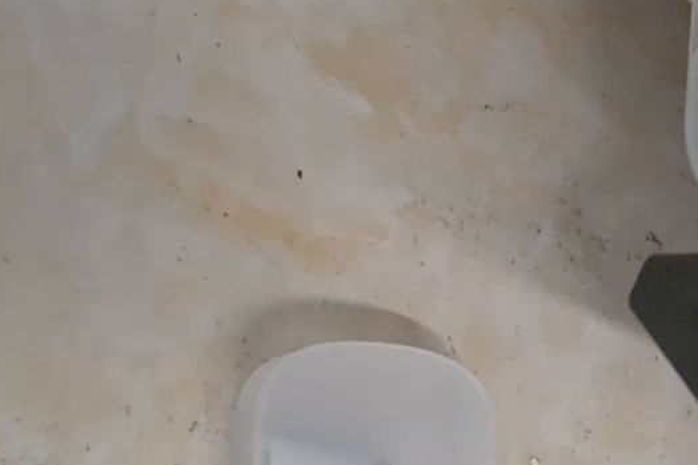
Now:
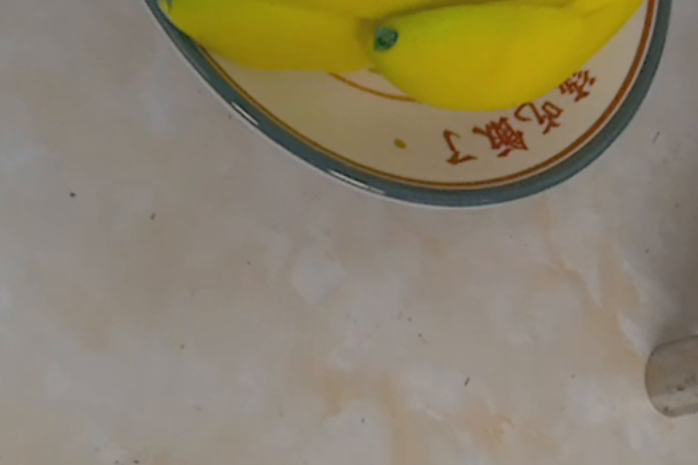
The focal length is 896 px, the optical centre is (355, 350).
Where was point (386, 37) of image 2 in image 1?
out of view
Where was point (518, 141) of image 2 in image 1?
out of view
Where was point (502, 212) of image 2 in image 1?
out of view
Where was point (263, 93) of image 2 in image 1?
out of view
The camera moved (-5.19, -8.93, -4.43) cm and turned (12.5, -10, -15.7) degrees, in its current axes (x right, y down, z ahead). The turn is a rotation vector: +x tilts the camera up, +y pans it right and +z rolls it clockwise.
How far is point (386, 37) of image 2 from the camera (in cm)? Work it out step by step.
Same point in image 1: out of view, so can't triangulate
Depth by eye ≈ 22.2 cm
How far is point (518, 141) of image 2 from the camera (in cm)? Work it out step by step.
Same point in image 1: out of view, so can't triangulate
Depth by eye ≈ 28.5 cm
